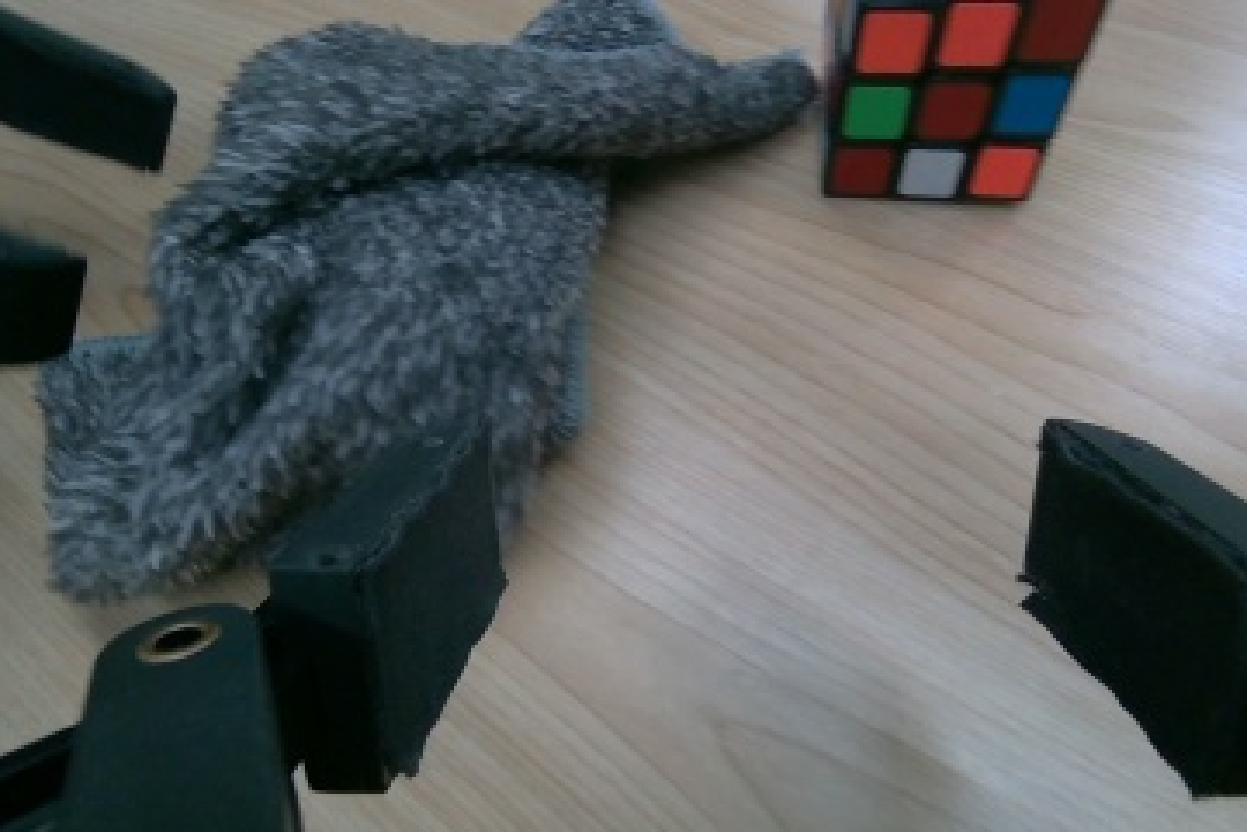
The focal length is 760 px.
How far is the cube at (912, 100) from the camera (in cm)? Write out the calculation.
True size: about 5.7 cm
Edge pixels: (829, 100), (1068, 100)
Size in the image = 1068 - 829 = 239 px
Distance = focal length * true size / size in the image = 760 * 5.7 / 239 = 18.1 cm
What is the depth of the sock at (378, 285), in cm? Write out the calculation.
True size: about 8.6 cm
Edge pixels: (208, 166), (577, 426)
Size in the image = sqrt((577 - 208)^2 + (426 - 166)^2) = 451 px
Distance = focal length * true size / size in the image = 760 * 8.6 / 451 = 14.5 cm
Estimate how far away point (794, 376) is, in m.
0.174
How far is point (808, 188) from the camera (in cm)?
21.2
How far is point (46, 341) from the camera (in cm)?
12.6
